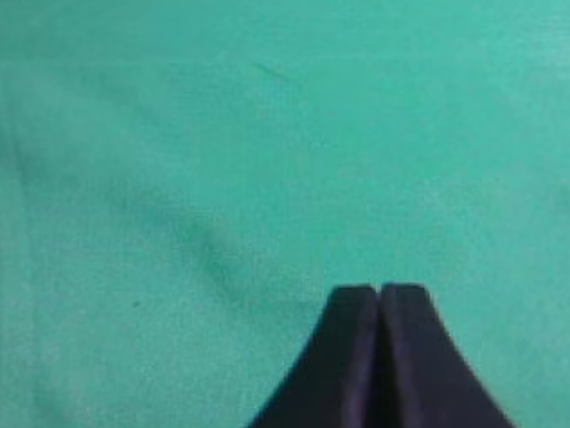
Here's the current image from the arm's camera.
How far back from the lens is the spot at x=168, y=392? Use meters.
0.277 m

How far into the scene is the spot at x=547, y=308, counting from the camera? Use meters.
0.279 m

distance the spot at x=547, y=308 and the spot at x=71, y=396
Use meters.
0.148 m

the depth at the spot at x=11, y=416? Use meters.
0.280 m

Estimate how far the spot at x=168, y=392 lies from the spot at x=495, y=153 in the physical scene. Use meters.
0.143 m

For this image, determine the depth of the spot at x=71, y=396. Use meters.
0.281 m

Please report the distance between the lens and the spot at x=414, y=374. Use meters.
0.093 m

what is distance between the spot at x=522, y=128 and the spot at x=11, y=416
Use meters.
0.199 m

